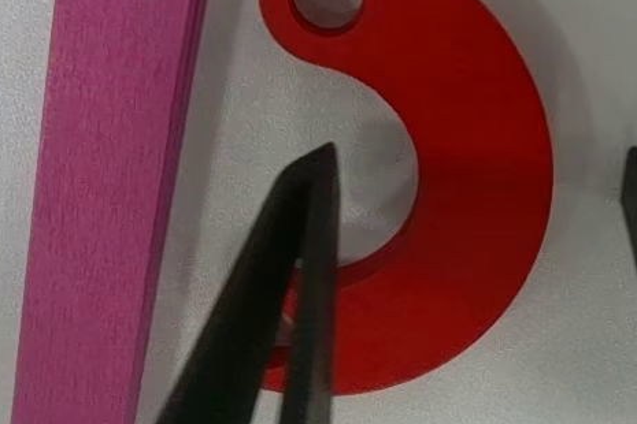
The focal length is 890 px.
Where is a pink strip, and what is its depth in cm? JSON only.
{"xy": [100, 274], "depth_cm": 13.0}
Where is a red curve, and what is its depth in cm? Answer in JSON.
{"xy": [441, 164], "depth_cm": 12.3}
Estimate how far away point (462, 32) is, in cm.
11.7
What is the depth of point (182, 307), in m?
0.139
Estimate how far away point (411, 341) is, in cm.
13.2
